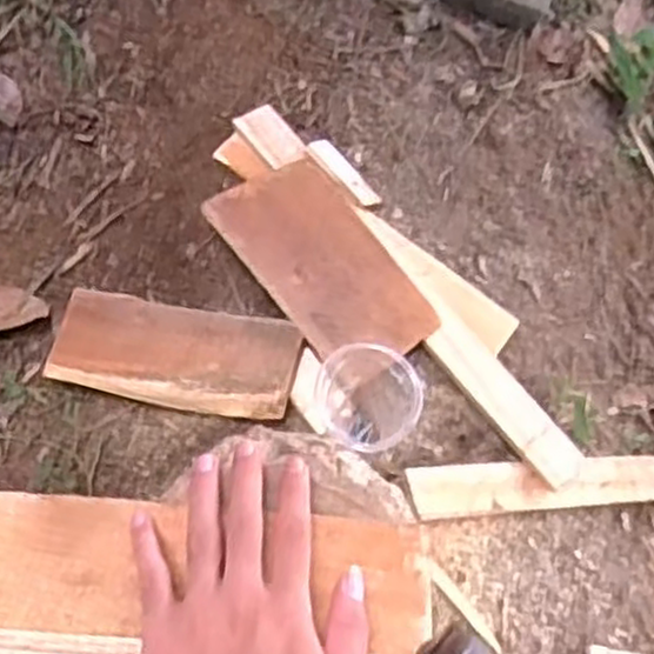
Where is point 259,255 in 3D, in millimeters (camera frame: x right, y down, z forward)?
(-52, -55, 692)

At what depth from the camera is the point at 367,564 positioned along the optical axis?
1.537ft

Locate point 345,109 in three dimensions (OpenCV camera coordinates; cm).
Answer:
(1.6, -19.5, 80.6)

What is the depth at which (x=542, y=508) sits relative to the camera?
68.3 centimetres

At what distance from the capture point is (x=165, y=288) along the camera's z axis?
724 mm

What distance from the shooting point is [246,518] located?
0.459m

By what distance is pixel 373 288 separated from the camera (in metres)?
0.706

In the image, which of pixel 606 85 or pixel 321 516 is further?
pixel 606 85

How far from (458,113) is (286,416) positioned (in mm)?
345

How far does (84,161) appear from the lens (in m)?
0.768

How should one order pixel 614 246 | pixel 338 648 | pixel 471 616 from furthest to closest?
pixel 614 246, pixel 471 616, pixel 338 648

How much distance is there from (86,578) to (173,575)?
0.046 meters

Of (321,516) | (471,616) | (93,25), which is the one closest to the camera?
(321,516)

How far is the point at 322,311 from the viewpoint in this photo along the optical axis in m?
0.687

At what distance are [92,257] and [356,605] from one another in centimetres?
40.3

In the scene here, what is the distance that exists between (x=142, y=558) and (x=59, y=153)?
1.445 ft

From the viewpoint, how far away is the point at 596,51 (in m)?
0.925

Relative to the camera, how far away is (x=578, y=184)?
0.852m

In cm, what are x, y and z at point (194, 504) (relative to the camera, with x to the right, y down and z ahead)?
(-7.0, 9.3, 47.0)

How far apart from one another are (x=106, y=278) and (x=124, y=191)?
8.2cm

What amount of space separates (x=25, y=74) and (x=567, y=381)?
0.542 meters

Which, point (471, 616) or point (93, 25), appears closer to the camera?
point (471, 616)

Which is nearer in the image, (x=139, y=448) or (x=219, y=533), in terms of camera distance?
(x=219, y=533)
